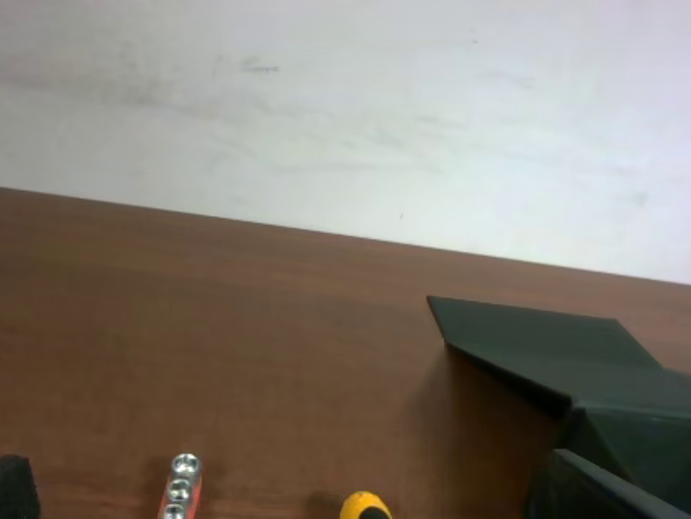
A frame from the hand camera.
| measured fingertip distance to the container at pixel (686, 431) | 29.0 centimeters. |
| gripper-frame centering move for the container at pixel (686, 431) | 21.6 centimeters right and 12.0 centimeters down. |
